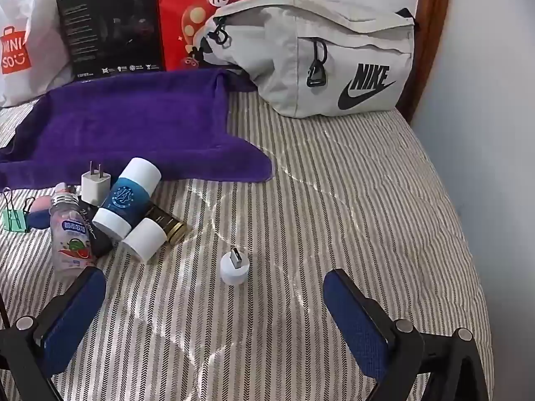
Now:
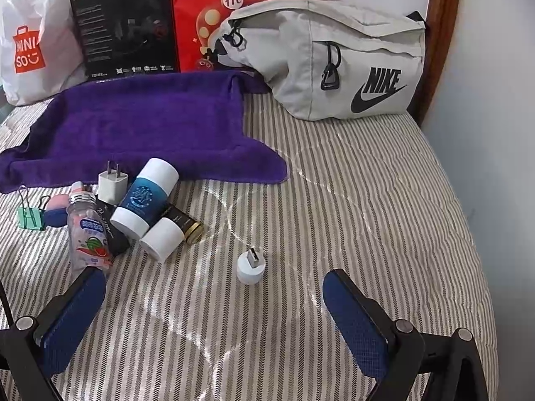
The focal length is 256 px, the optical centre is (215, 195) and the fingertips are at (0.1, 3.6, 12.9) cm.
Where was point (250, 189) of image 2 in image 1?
[235, 188]
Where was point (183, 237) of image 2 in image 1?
[166, 238]
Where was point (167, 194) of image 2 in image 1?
[149, 194]
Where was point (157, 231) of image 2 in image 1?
[140, 232]
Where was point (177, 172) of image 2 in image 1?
[160, 172]
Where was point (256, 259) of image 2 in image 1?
[239, 260]
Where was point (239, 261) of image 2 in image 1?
[222, 262]
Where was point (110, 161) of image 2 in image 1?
[92, 161]
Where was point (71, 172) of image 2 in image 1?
[54, 173]
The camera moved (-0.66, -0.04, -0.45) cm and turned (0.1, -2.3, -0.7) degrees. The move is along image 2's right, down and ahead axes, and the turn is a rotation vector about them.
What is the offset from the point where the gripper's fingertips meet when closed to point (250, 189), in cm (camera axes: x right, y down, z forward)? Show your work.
Same point in image 1: (235, 188)
Lens distortion: small
Without the rotation = (235, 188) rotated by (-0.1, 2.3, 0.7) degrees = (245, 189)
Parallax in x = 245 - 250 = -5 px, too small to triangulate
Estimated depth ≈ 27.5 cm
Right of the camera = (x - centre x) · depth / focal length = (250 - 215) · 27.5 / 256 = 3.8 cm
Down from the camera = (y - centre y) · depth / focal length = (189 - 195) · 27.5 / 256 = -0.6 cm
Offset = (right, down, depth) - fingertips = (3.8, -0.6, 27.5) - (0.1, 3.6, 12.9) = (3.7, -4.2, 14.6) cm
Would closing now pinch that exact spot? no
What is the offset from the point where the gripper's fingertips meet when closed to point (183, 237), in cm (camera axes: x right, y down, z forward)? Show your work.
Same point in image 1: (166, 238)
Lens distortion: small
Without the rotation = (166, 238) rotated by (-0.1, 2.3, 0.7) degrees = (176, 238)
Parallax in x = 176 - 183 = -7 px, too small to triangulate
Estimated depth ≈ 22.9 cm
Right of the camera = (x - centre x) · depth / focal length = (183 - 215) · 22.9 / 256 = -2.9 cm
Down from the camera = (y - centre y) · depth / focal length = (237 - 195) · 22.9 / 256 = 3.8 cm
Offset = (right, down, depth) - fingertips = (-2.9, 3.8, 22.9) - (0.1, 3.6, 12.9) = (-3.0, 0.2, 10.0) cm
Would closing now pinch that exact spot? no
